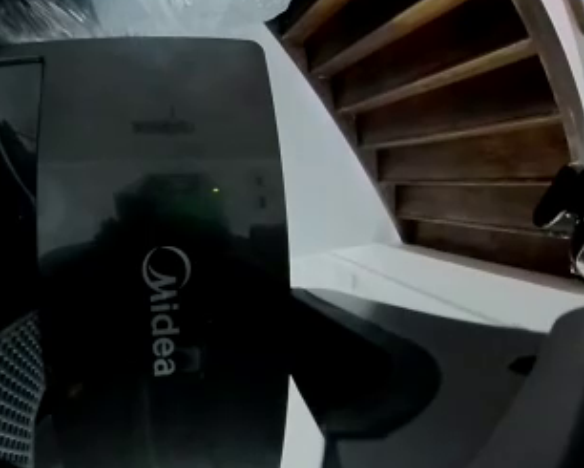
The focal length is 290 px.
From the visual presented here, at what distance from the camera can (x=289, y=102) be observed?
1663 mm

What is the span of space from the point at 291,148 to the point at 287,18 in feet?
2.55

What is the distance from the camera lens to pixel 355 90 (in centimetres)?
154.2

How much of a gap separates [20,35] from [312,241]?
184.3 cm

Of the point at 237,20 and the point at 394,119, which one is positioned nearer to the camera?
the point at 237,20

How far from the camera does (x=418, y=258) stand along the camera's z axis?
6.315 ft

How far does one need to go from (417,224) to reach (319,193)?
733 millimetres

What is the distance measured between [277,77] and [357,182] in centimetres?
84.5

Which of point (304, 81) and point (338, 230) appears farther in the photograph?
point (338, 230)

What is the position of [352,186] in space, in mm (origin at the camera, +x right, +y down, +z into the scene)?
(393, -295, 1963)

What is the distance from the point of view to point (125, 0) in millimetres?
331

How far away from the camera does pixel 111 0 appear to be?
32.2 centimetres

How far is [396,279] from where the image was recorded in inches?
83.48

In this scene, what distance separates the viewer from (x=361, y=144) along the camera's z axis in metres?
1.82

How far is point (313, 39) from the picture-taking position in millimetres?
1509

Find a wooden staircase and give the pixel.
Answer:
(441, 107)

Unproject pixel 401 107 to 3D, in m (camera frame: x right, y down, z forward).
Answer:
(0.608, -0.613, 1.495)

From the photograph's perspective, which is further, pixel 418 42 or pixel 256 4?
pixel 418 42
